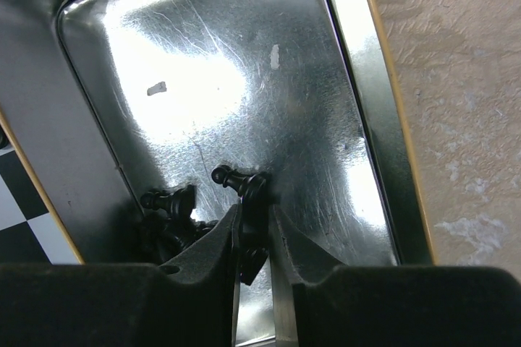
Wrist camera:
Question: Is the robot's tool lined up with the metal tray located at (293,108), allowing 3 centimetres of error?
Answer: No.

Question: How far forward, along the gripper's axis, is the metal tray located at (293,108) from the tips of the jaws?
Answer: Looks like 0.028 metres.

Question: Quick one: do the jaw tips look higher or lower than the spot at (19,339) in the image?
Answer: The jaw tips are higher in the image.

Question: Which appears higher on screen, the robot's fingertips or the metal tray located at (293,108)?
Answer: In the image, the metal tray located at (293,108) appears higher than the robot's fingertips.

